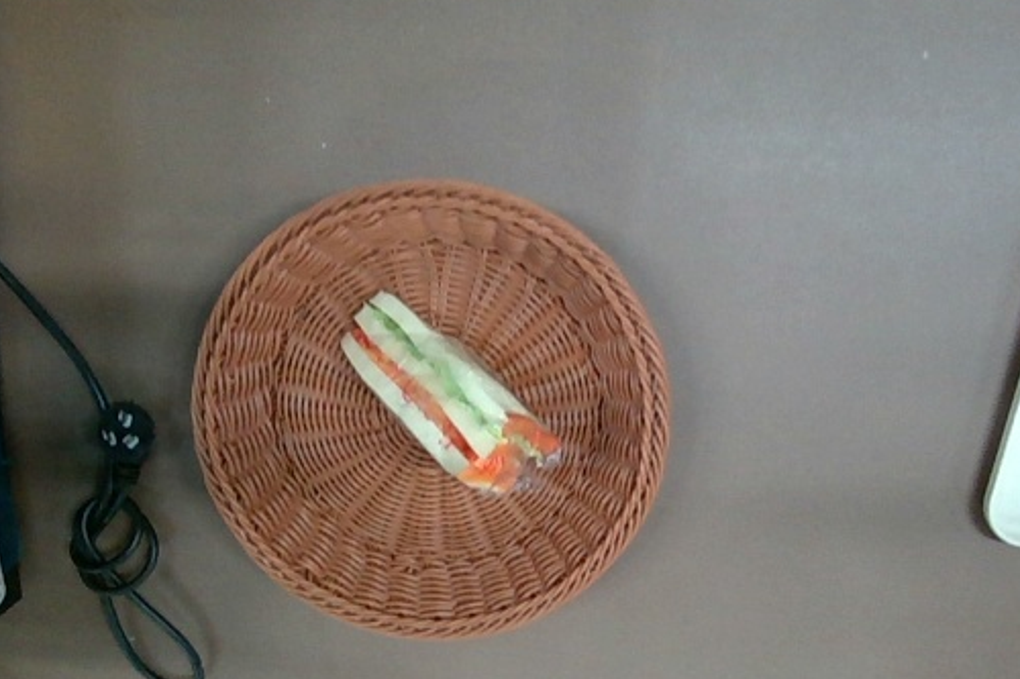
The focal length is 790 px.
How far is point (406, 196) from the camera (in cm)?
46.7
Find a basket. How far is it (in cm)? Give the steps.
Position in the image: (331, 496)
Edge pixels: (194, 409), (668, 409)
Size in pixels = 668 − 194 = 474 px
Actual size ≈ 29.6 cm
Distance from the camera = focal length × actual size ÷ size in pixels = 790 × 29.6 ÷ 474 = 49.3 cm
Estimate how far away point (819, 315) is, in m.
0.525
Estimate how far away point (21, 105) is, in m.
0.497
